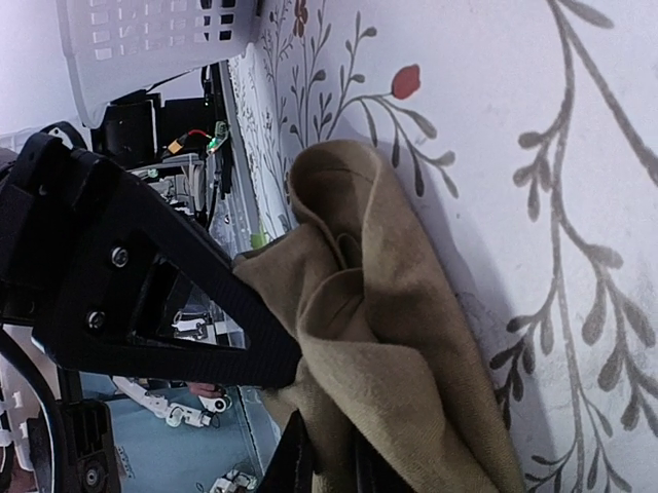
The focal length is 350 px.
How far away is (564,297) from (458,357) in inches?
1.00

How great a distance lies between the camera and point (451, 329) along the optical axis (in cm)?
6.3

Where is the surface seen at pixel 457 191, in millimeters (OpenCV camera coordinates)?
(24, -10, 62)

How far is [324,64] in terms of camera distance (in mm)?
108

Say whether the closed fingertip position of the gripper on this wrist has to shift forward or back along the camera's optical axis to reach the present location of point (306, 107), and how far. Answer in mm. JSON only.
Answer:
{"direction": "forward", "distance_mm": 33}

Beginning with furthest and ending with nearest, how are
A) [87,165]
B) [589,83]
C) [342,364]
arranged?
[87,165] > [342,364] > [589,83]

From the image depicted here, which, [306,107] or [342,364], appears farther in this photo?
[306,107]

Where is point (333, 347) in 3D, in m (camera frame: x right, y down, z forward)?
(0.001, 0.020, 0.067)

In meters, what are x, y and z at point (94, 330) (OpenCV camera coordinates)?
(-0.073, 0.027, 0.090)

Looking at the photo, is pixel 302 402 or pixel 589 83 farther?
pixel 302 402

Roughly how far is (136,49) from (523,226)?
191 mm

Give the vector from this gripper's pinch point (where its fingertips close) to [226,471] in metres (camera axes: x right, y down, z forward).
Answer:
(-0.293, 0.587, 0.718)

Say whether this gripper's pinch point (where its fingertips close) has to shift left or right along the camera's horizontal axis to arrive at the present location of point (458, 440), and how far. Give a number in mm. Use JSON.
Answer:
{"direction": "right", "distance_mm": 24}

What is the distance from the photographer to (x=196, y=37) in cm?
16.2

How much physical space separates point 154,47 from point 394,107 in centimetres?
15.1

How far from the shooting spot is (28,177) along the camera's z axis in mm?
75

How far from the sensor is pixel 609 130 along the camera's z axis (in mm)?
33

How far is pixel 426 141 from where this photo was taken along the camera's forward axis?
2.68 inches

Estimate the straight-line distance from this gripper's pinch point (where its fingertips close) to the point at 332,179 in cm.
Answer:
7.1

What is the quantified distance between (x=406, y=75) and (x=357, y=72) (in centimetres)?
2.3

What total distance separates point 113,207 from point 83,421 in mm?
97

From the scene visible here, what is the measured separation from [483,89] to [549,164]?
0.059ft

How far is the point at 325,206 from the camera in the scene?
0.10 m

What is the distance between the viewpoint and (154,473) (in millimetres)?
761

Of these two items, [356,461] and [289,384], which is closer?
[356,461]

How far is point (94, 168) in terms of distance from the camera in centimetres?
8.8

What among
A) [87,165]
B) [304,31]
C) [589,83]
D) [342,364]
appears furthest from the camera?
[304,31]
